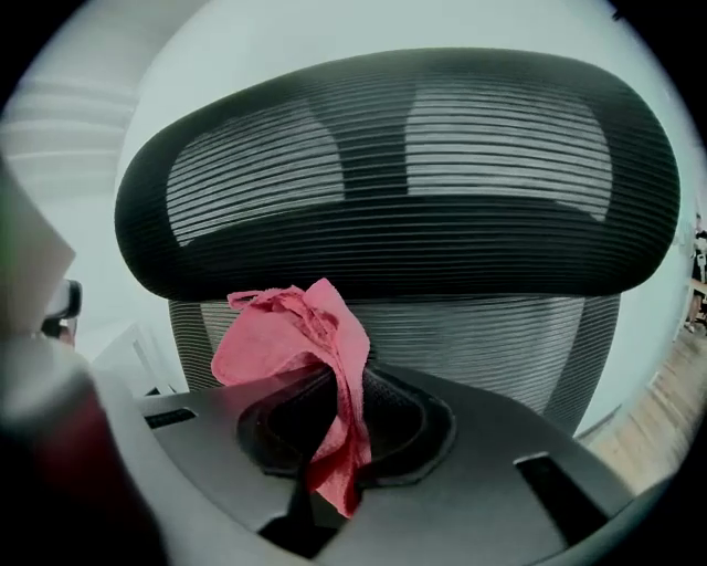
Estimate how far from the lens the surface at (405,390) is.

It's about 2.6 in away.

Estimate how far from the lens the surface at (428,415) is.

It's about 1.9 in away.

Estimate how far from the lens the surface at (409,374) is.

It's about 3.1 in away.

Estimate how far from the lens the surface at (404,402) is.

It's about 2.5 in away.

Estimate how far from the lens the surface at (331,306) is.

It's about 3.7 in away.

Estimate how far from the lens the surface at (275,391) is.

It's about 2.4 in away.

